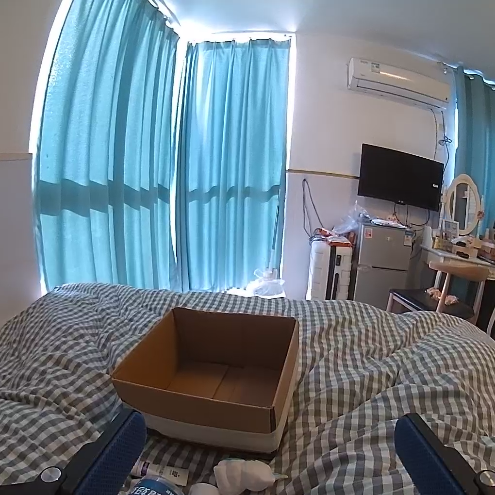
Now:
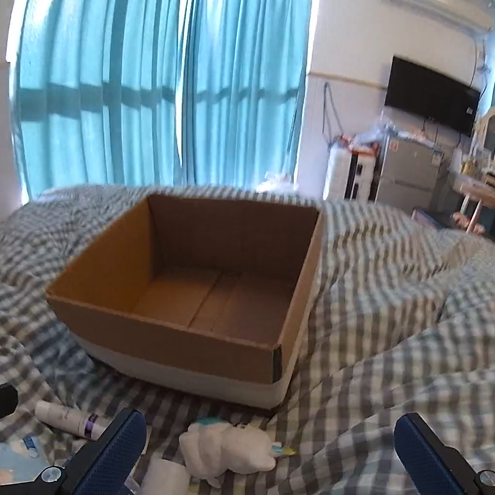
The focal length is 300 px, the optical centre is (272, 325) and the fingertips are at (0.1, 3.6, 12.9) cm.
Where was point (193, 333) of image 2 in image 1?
[216, 401]
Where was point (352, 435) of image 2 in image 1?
[321, 459]
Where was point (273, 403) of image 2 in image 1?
[271, 448]
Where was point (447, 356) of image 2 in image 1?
[391, 410]
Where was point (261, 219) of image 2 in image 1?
[255, 327]
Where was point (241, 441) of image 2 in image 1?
[254, 467]
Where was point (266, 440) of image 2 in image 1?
[268, 468]
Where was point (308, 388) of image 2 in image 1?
[295, 440]
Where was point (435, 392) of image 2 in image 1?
[377, 431]
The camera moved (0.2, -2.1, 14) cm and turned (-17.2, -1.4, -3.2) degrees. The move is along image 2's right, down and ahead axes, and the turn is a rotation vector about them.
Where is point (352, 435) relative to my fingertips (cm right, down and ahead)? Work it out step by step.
Match in image 1: (321, 459)
Lens distortion: too large to triangulate
Depth by eye ~ 18.9 cm
Right of the camera ~ 5.4 cm
Down from the camera ~ 7.5 cm
From the fingertips = (right, down, depth) - fingertips = (5.4, 7.5, 18.9) - (0.1, 3.6, 12.9) = (5.3, 3.9, 6.0) cm
Between the fingers? no
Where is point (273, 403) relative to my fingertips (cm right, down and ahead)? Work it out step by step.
Match in image 1: (271, 448)
Lens distortion: too large to triangulate
Depth by eye ~ 23.8 cm
Right of the camera = (x - centre x) * depth / focal length = (273 - 272) * 23.8 / 300 = 0.1 cm
Down from the camera = (y - centre y) * depth / focal length = (403 - 325) * 23.8 / 300 = 6.2 cm
From the fingertips = (right, down, depth) - fingertips = (0.1, 6.2, 23.8) - (0.1, 3.6, 12.9) = (0.0, 2.6, 10.9) cm
Between the fingers? no
